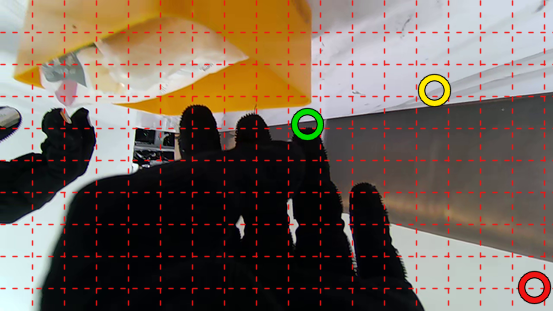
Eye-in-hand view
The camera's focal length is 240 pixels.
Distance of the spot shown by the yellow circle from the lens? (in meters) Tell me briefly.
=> 0.284 m.
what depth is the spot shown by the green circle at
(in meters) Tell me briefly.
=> Roughly 0.528 m from the viewpoint.
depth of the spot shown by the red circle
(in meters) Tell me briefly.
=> 0.254 m or so.
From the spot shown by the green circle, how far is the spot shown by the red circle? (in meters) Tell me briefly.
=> Approximately 0.411 m.
